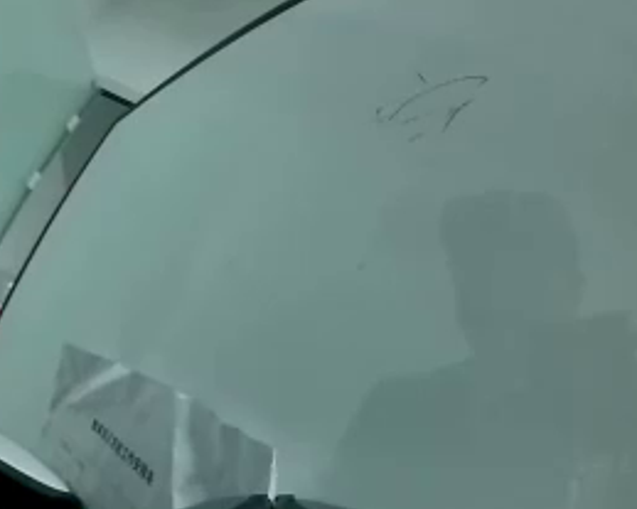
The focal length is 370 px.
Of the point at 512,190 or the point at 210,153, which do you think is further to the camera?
the point at 210,153

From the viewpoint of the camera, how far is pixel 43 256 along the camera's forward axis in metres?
0.502

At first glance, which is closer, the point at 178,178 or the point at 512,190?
the point at 512,190

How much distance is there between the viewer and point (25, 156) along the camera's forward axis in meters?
1.303

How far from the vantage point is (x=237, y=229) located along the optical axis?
193 millimetres

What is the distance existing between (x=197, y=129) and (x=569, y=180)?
30.2 cm

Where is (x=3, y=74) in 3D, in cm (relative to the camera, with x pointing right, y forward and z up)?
(-111.1, 103.4, 69.8)

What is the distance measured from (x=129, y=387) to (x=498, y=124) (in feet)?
0.668

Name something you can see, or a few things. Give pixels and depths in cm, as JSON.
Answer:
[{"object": "whiteboard", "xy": [549, 323], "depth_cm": 8.7}]

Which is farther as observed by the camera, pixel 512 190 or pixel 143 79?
pixel 143 79

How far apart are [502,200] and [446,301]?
0.038m

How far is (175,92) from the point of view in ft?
1.553

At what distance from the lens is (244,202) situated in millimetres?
203

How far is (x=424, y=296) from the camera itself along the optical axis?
112 millimetres

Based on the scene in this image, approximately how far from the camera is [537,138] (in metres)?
0.119

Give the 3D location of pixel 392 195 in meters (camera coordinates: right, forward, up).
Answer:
(0.028, 0.143, 0.023)

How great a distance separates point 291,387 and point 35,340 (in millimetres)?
357

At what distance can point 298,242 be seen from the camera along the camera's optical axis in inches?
6.25
